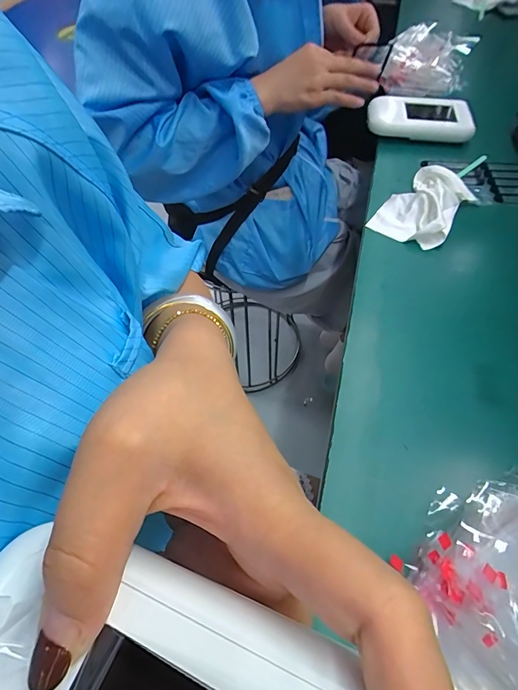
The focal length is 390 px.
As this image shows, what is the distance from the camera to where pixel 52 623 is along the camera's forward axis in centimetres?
9.7

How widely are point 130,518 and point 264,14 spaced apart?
1.904 ft

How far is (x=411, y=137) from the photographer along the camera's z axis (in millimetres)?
606

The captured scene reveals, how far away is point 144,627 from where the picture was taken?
0.331 ft

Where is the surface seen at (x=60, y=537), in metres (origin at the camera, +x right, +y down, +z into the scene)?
(-0.049, 0.048, 0.097)

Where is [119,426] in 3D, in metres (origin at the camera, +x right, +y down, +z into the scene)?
(-0.038, 0.022, 0.107)

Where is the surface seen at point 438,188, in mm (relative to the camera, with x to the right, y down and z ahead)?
(227, -198, 492)

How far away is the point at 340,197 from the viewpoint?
2.573 feet

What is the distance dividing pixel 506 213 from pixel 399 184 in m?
0.142

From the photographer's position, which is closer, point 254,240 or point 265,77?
point 265,77

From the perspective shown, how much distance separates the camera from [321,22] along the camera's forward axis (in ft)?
1.782

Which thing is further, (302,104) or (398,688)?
(302,104)

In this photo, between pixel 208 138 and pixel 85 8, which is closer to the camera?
pixel 85 8

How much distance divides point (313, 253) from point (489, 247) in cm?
32.7

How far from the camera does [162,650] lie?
3.80 inches

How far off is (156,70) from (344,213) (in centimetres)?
42.6

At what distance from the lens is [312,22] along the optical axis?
53.8 cm

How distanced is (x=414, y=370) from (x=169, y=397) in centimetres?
45.0

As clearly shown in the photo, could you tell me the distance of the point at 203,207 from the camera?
689 millimetres

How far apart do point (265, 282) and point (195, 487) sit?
0.675 metres

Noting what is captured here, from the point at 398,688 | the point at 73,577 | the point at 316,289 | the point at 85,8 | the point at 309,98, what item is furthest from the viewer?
the point at 316,289

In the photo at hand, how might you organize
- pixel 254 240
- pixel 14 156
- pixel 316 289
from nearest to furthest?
pixel 14 156 → pixel 254 240 → pixel 316 289

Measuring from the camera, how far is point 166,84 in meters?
0.457
